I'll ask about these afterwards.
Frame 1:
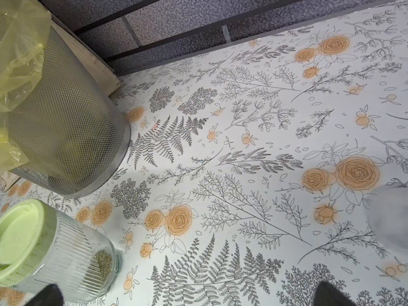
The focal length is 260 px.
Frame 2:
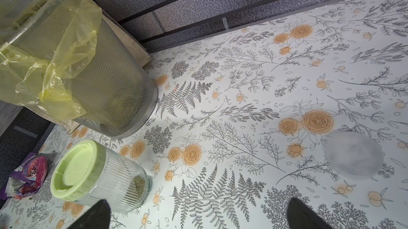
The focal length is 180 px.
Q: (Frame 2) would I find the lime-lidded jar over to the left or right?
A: Left
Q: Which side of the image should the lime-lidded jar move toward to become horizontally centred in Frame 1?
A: Right
